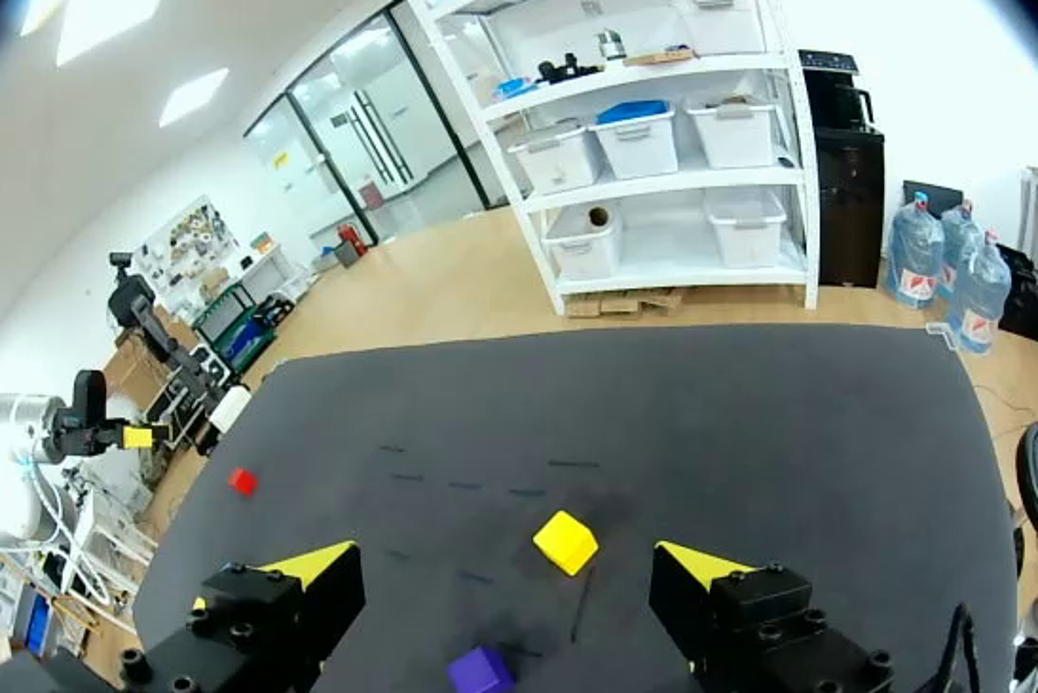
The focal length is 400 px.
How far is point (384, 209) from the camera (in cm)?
371.0
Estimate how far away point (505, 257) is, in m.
2.504
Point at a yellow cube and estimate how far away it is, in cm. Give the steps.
Location: (566, 540)
Edges: (550, 560), (583, 526)
Size in pixels = sqrt((583 - 550)^2 + (560 - 526)^2) = 47 px
Real size: about 3.3 cm
Distance = focal length * real size / size in pixels = 400 * 3.3 / 47 = 28.1 cm
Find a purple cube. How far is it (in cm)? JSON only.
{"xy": [481, 676], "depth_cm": 21.5}
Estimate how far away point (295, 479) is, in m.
0.489
